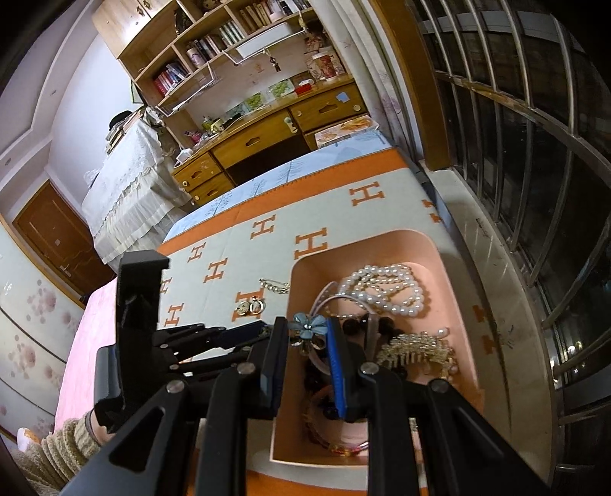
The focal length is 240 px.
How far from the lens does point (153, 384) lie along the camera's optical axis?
106 mm

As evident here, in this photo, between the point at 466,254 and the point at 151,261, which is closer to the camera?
the point at 151,261

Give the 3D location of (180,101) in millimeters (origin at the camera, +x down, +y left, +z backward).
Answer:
(-1167, 912, -1206)

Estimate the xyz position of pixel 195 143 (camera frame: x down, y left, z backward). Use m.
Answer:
(-0.853, 0.800, -1.382)

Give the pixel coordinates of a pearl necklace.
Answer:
(386, 290)

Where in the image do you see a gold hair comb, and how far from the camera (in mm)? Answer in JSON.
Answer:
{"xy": [416, 353], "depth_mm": 144}

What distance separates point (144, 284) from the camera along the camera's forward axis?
105 mm

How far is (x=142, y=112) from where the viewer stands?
102.1cm

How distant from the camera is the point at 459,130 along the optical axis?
564 mm

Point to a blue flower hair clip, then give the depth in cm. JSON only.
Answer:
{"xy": [310, 326], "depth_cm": 12.7}

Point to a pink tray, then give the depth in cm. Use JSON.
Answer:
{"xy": [292, 394], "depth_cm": 15.3}

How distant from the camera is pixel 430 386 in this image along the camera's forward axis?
65 mm

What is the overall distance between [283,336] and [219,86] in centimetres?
177.6

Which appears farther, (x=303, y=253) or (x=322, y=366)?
(x=303, y=253)

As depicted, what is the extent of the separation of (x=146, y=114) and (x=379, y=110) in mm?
1413

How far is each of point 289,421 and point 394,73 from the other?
3.666 feet

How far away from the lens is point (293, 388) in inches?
6.17

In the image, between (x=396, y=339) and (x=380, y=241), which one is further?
(x=380, y=241)

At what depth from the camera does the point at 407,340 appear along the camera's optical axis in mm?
153

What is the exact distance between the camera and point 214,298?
321 millimetres

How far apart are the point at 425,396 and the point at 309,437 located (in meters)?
0.125
